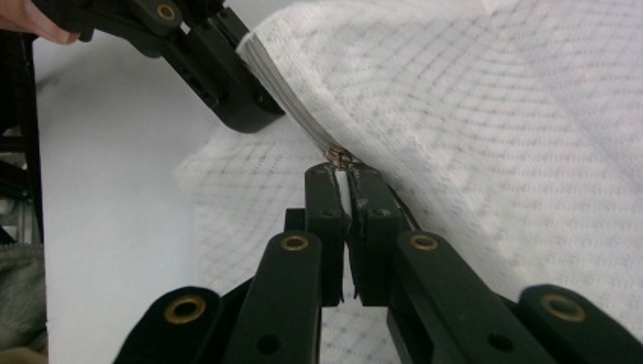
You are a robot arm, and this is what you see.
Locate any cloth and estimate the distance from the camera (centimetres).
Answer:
<486, 106>, 13.7 centimetres
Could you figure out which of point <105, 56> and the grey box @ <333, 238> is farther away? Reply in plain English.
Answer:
I can't answer that: there isn't a grey box in the photo.
